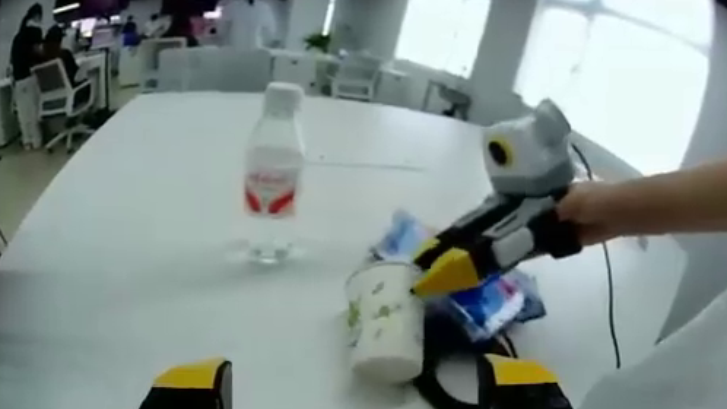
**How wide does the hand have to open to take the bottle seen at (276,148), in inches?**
I'd put it at 1.9in.

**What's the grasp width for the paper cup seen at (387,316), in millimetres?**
roughly 56mm

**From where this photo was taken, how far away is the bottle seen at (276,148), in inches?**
It's about 9.8in away.

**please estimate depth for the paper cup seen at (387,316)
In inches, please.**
Roughly 8.5in.

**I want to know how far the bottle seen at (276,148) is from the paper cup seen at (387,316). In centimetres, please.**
Roughly 16.0cm in a straight line.

